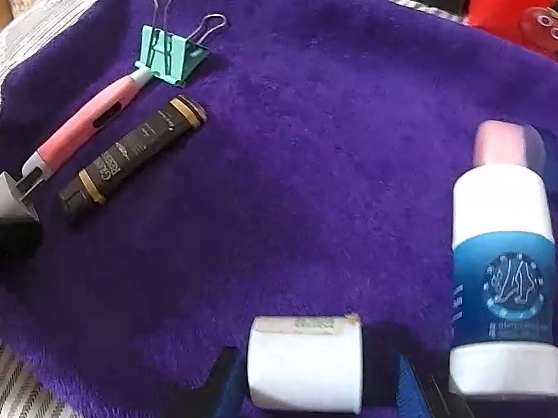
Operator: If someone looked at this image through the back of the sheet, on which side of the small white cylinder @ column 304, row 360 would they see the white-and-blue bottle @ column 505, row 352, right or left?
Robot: left
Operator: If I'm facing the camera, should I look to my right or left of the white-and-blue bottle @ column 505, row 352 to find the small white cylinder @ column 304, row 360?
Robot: right
